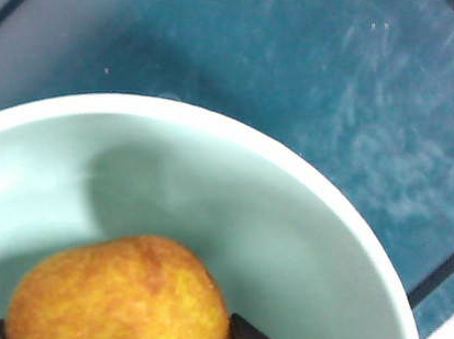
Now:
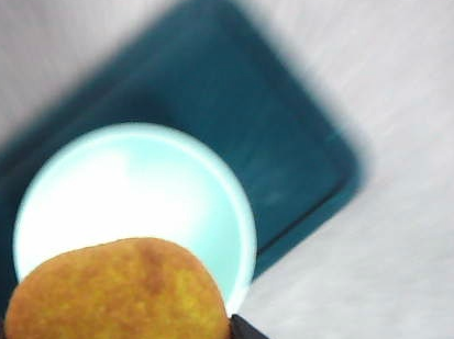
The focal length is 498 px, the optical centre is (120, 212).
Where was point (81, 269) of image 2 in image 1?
moved
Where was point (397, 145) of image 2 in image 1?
out of view
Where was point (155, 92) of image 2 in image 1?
[141, 16]
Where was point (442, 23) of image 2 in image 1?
out of view
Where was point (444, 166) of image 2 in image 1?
out of view
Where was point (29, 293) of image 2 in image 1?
moved
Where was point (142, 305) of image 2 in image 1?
moved
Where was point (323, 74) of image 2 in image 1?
out of view
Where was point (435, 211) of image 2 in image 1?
out of view
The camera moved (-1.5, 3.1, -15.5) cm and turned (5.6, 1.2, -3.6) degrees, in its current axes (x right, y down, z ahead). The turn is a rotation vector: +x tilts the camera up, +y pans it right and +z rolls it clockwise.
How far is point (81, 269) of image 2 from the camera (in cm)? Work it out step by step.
In image 1: it moved, so can't triangulate
Estimated depth: about 11.3 cm
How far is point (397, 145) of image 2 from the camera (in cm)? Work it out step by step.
In image 1: out of view, so can't triangulate
Estimated depth: about 30.8 cm
